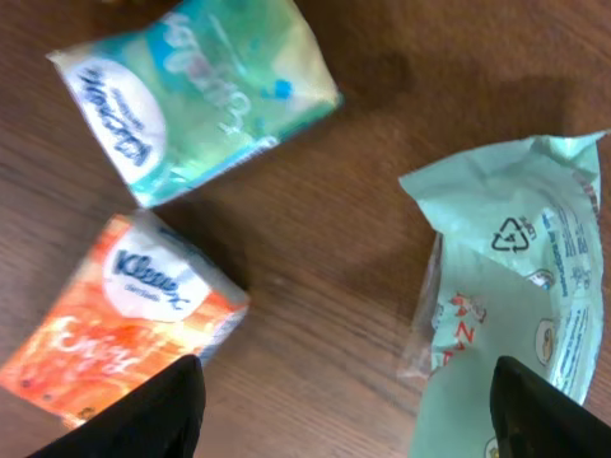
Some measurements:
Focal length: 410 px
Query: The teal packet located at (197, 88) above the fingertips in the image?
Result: Yes.
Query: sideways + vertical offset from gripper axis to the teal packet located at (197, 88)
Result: The gripper should go 4 cm left and 6 cm up.
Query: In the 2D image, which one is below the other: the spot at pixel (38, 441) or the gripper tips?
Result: The spot at pixel (38, 441) appears below the gripper tips in the 2D image.
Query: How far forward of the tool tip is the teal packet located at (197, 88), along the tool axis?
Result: Estimated 5 cm.
